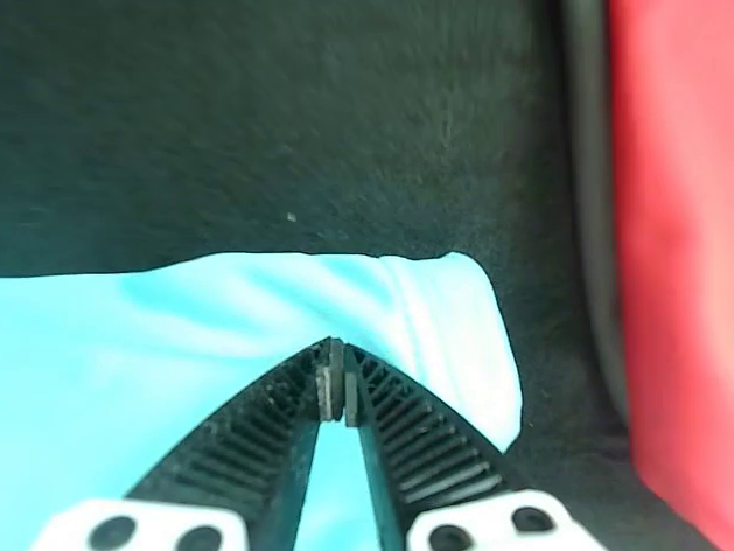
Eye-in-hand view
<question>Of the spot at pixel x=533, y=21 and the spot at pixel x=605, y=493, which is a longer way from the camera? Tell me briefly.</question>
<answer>The spot at pixel x=605, y=493 is further away.</answer>
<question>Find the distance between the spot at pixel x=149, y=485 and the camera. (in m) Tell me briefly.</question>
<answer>The camera is 0.083 m from the spot at pixel x=149, y=485.</answer>
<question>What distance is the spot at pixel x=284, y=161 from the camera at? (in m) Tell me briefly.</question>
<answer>About 0.151 m from the camera.</answer>
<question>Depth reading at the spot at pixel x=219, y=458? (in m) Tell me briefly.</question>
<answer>Around 0.091 m.</answer>
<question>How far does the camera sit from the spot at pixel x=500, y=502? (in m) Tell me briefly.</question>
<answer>0.080 m or so.</answer>
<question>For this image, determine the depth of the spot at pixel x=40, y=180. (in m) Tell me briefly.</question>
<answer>It's 0.152 m away.</answer>
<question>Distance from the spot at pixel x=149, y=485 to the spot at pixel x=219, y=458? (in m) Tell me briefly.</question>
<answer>Around 0.012 m.</answer>
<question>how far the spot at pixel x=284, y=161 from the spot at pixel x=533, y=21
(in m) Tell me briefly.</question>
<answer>approx 0.078 m</answer>
